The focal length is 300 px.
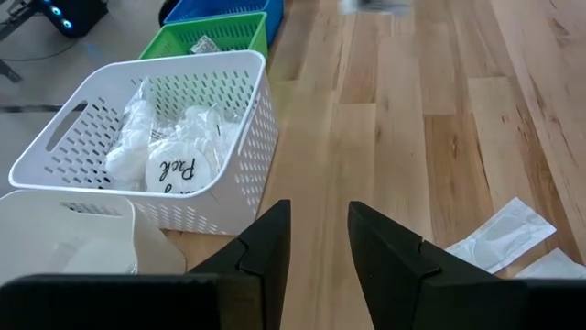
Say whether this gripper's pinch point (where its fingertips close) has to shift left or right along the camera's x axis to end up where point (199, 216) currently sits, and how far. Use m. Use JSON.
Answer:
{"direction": "left", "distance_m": 0.079}

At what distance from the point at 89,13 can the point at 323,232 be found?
377.4 cm

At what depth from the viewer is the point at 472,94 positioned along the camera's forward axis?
28.5 cm

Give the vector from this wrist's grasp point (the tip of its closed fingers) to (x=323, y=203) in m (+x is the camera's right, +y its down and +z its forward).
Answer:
(0.014, 0.012, 0.142)

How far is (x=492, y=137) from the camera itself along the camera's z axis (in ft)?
0.829

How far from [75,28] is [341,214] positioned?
11.964 feet

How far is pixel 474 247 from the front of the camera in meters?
0.201

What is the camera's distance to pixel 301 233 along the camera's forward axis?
24.1 cm

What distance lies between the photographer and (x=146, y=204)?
0.202m

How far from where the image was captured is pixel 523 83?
27.9cm

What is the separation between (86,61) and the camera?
2.529 m

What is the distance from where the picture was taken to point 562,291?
1.38 inches

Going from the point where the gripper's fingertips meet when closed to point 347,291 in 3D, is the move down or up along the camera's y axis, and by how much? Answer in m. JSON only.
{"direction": "down", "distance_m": 0.068}

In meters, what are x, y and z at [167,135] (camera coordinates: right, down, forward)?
(-0.111, -0.028, 0.256)

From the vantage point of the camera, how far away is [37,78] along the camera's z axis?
2.544m

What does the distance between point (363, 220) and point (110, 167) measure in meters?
0.236

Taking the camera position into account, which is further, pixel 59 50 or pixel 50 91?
pixel 59 50

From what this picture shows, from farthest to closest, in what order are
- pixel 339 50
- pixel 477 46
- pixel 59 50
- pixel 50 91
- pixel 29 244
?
1. pixel 59 50
2. pixel 50 91
3. pixel 339 50
4. pixel 477 46
5. pixel 29 244

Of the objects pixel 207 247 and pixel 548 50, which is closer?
pixel 207 247

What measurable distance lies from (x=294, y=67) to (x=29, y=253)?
0.323 metres

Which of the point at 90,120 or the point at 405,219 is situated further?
the point at 90,120

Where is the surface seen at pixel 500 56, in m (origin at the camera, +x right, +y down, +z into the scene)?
(0.215, -0.116, 0.306)

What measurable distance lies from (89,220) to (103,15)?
375.3 cm

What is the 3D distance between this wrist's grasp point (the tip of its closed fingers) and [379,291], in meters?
0.036

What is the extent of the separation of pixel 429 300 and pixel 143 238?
0.184m

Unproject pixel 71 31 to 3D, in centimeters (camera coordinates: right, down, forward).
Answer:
(-216.3, -131.7, 284.5)

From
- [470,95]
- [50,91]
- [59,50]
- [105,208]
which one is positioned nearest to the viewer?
[105,208]
